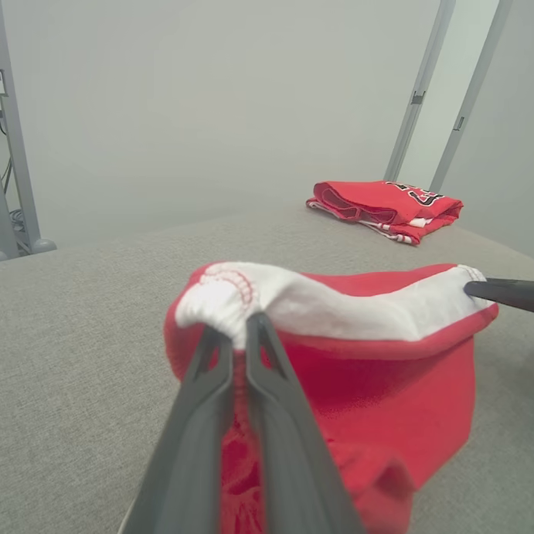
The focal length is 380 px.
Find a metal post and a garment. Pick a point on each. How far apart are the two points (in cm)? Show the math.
Metal post: pixel (436, 29), depth ≈ 93.5 cm
Garment: pixel (405, 211), depth ≈ 52.1 cm
Offset across the image ≈ 62.5 cm
Depth offset = 93.5 − 52.1 = 41.4 cm
Distance = √(offset across the image² + depth offset²) = √(62.5² + 41.4²) = 75.0 cm
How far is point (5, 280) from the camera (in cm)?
33.2
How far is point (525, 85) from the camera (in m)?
0.88
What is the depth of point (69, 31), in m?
0.52
